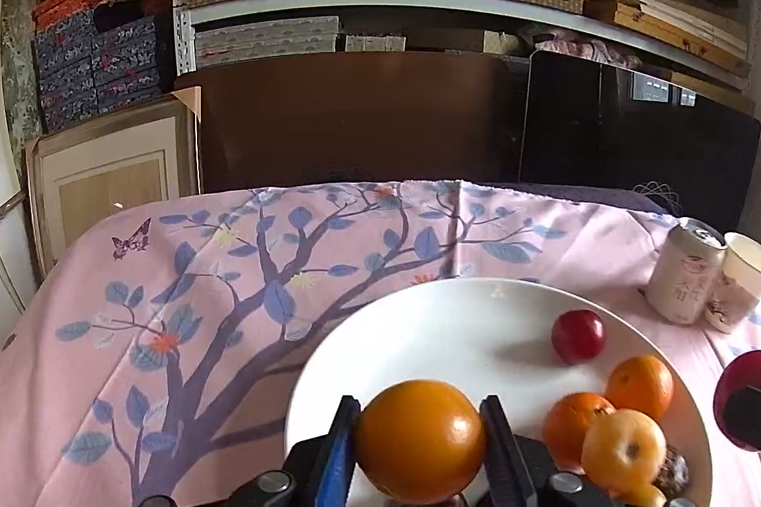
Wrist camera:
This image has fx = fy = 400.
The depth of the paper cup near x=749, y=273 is 27.3 cm.
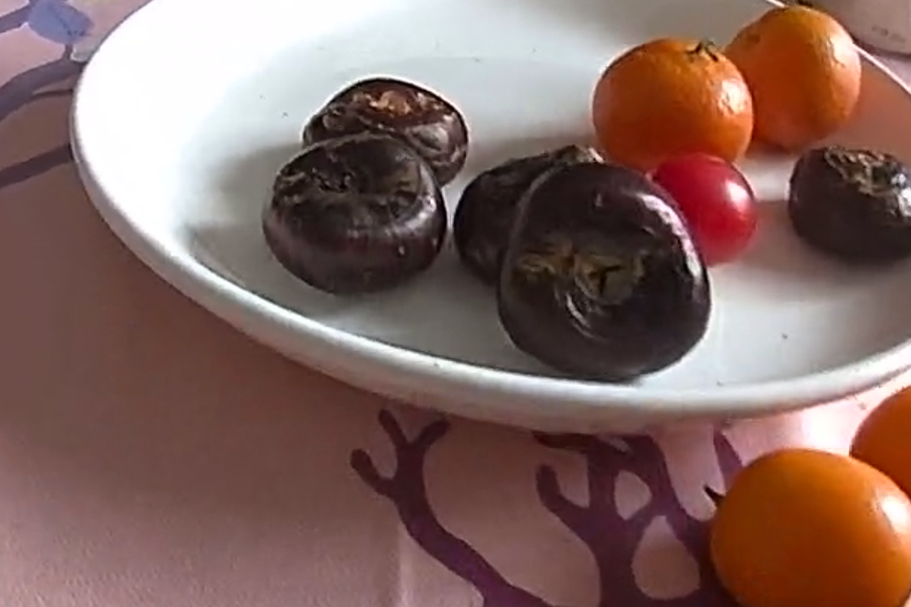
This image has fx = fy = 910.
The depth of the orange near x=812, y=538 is 14.4 cm.
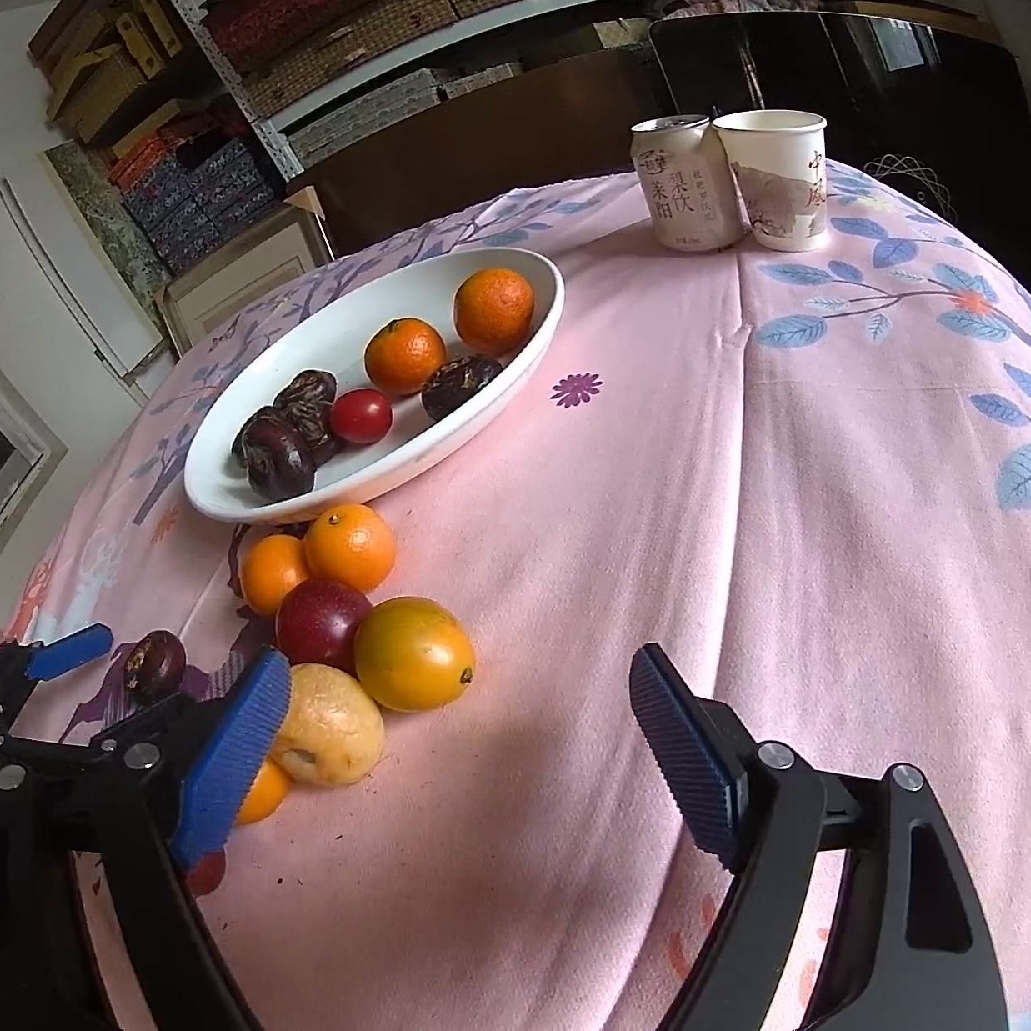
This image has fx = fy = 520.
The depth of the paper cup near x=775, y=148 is 18.9 cm.
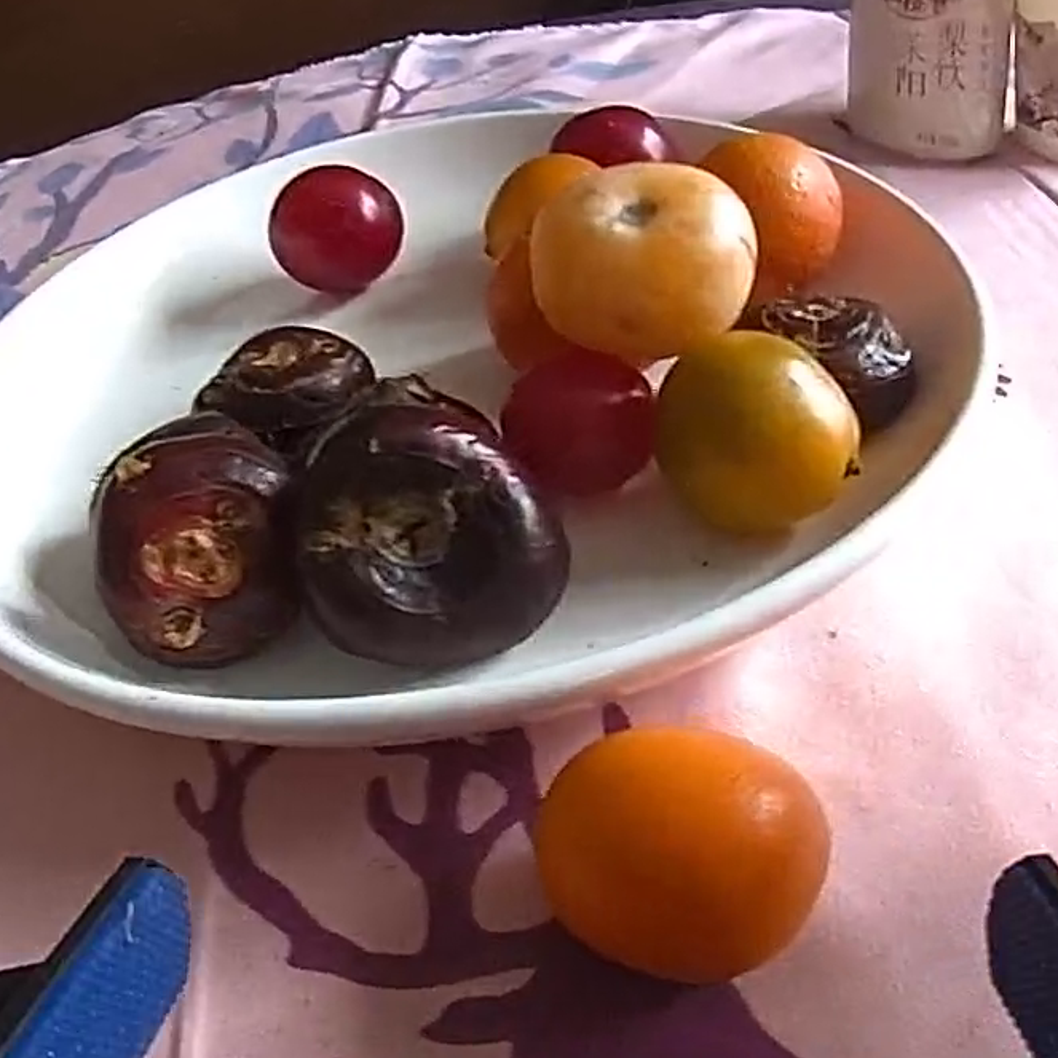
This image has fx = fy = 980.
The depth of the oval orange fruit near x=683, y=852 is 12.2 cm.
